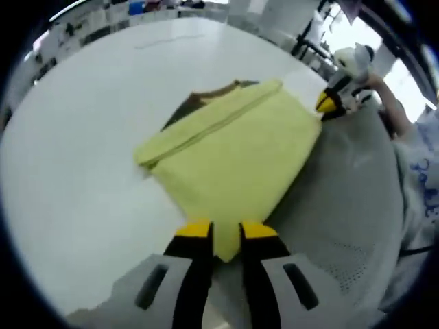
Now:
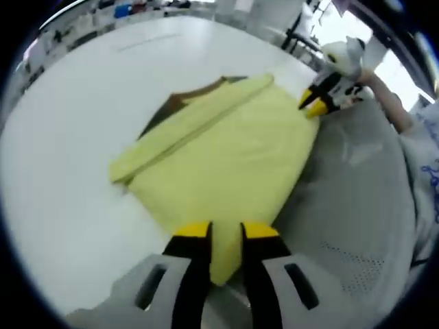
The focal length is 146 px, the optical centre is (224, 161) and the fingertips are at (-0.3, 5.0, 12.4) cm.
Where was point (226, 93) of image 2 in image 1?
[239, 96]
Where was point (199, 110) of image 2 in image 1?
[216, 110]
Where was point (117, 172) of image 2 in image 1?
[143, 156]
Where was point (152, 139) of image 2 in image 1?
[174, 131]
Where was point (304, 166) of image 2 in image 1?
[304, 165]
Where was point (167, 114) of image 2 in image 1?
[187, 111]
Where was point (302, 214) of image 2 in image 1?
[303, 207]
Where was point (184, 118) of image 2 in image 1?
[201, 116]
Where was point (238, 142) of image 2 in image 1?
[248, 140]
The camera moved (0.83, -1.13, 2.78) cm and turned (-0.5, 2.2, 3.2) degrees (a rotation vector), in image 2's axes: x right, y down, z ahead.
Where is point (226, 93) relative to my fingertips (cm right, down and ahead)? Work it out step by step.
Same point in image 1: (239, 96)
Lens distortion: small
Corrected for the turn = (239, 96) rotated by (0.5, -2.2, -3.2) degrees = (230, 94)
Parallax in x = 230 - 226 = 4 px, too small to triangulate
Depth by eye ≈ 22.5 cm
Right of the camera ≈ 0.3 cm
Down from the camera ≈ -11.2 cm
From the fingertips = (right, down, depth) - fingertips = (0.3, -11.2, 22.5) - (-0.3, 5.0, 12.4) = (0.6, -16.2, 10.1) cm
If I closed now, would that point be between the fingertips? no
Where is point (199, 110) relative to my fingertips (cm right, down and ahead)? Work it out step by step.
Same point in image 1: (216, 110)
Lens distortion: small
Corrected for the turn = (216, 110) rotated by (0.5, -2.2, -3.2) degrees = (207, 109)
Parallax in x = 207 - 199 = 8 px, too small to triangulate
Depth by eye ≈ 19.2 cm
Right of the camera ≈ -3.4 cm
Down from the camera ≈ -7.0 cm
From the fingertips = (right, down, depth) - fingertips = (-3.4, -7.0, 19.2) - (-0.3, 5.0, 12.4) = (-3.1, -12.0, 6.8) cm
If I closed now, would that point be between the fingertips? no
